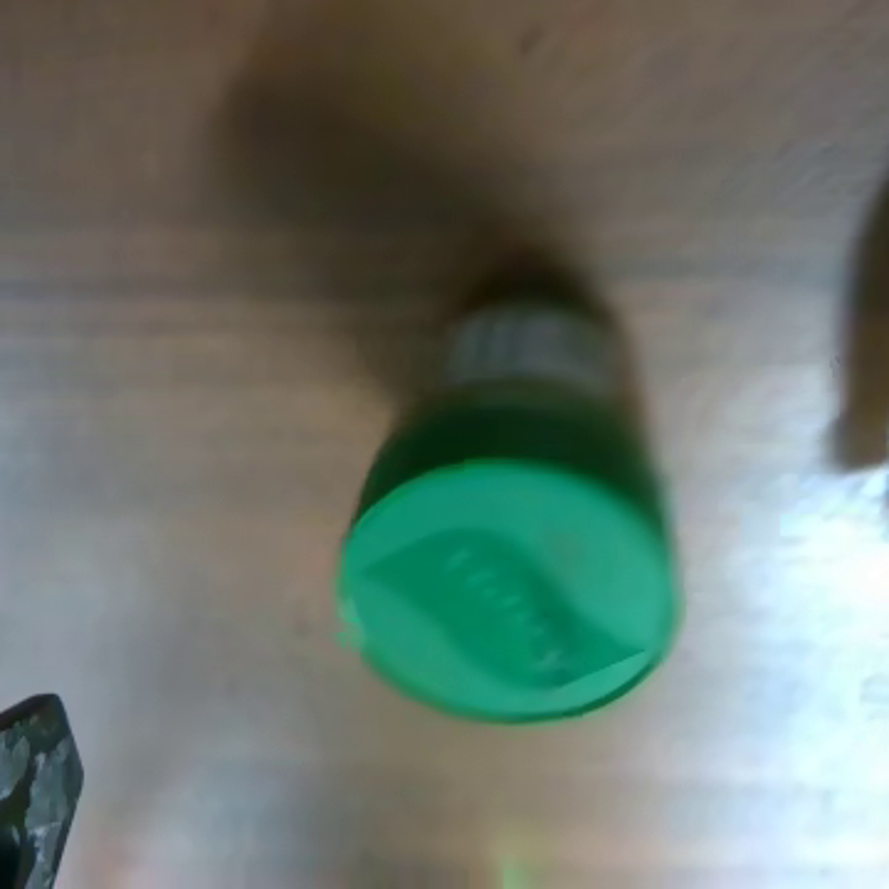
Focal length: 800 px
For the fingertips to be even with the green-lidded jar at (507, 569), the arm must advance 5.2 cm.
